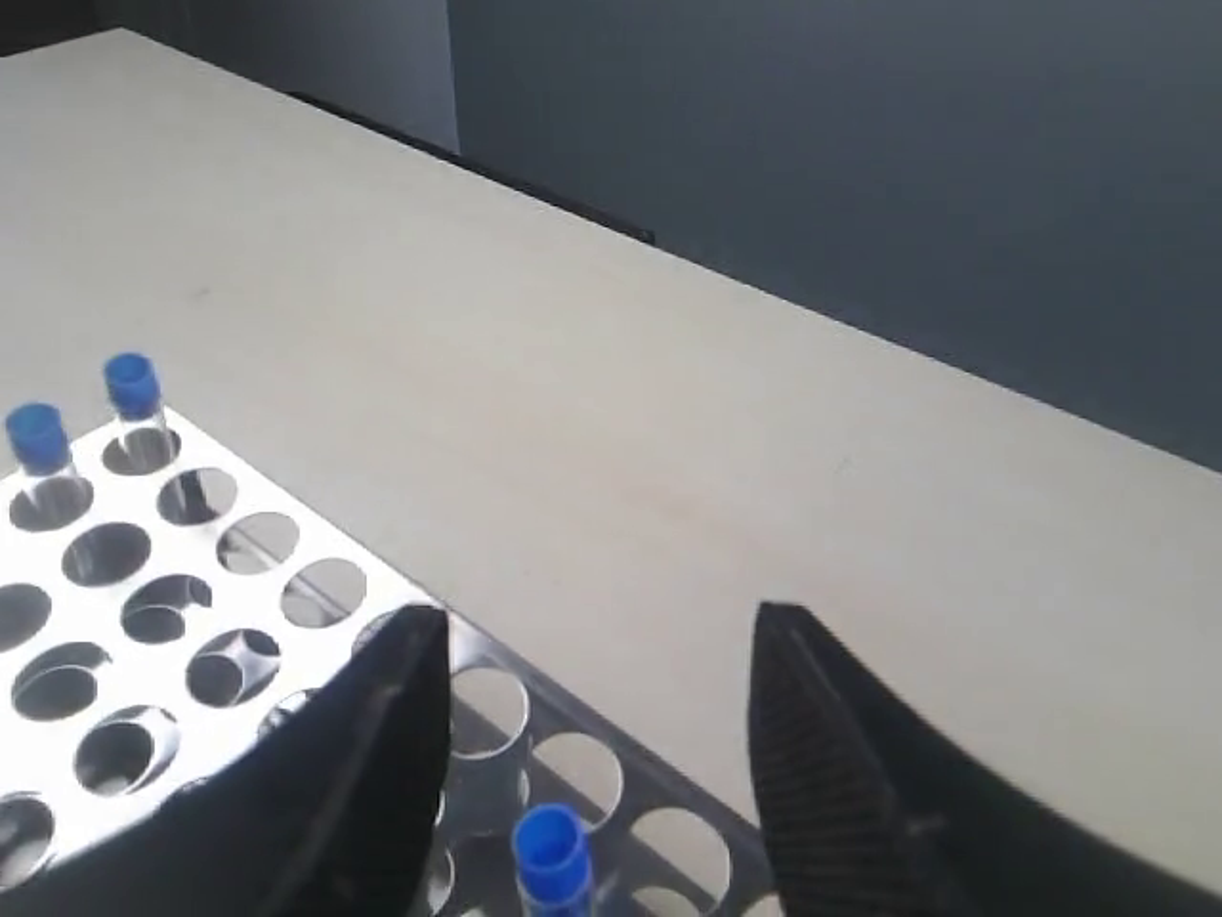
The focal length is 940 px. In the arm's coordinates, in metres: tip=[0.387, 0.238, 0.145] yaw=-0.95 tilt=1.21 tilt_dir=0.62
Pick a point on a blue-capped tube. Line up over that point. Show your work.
Blue-capped tube: at (548, 841)
Where the gripper would land: (596, 879)
Error right in the image ≈ -0.009 m
Error up in the image ≈ 0.008 m
Image right, in the arm's axes = (cos(yaw), sin(yaw)) = (cos(-0.95), sin(-0.95)) = (0.582, -0.813)
Image up, in the arm's axes = (-sin(yaw), cos(yaw)) = (0.813, 0.582)
Move = error right * image right + error up * image up = -0.009 * (0.582, -0.813) + 0.008 * (0.813, 0.582) = (0.001, 0.012) m
Target = tip + move = (0.387, 0.238) + (0.001, 0.012) = (0.388, 0.250) m
Length of the move = sqrt(0.001^2 + 0.012^2) = 0.012 m
Lined up before the move (within 0.02 m)? 0.012 < 0.02, so yes
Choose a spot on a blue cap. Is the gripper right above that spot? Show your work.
Blue cap: at (134, 386)
Where the gripper would land: (596, 879)
Error right in the image ≈ -0.118 m
Error up in the image ≈ 0.117 m
Image right, in the arm's axes = (cos(yaw), sin(yaw)) = (cos(-0.95), sin(-0.95)) = (0.582, -0.813)
Image up, in the arm's axes = (-sin(yaw), cos(yaw)) = (0.813, 0.582)
Move = error right * image right + error up * image up = -0.118 * (0.582, -0.813) + 0.117 * (0.813, 0.582) = (0.026, 0.164) m
Target = tip + move = (0.387, 0.238) + (0.026, 0.164) = (0.413, 0.402) m
Length of the move = sqrt(0.026^2 + 0.164^2) = 0.166 m
Lined up (within 0.02 m)? 0.166 >= 0.02, so no
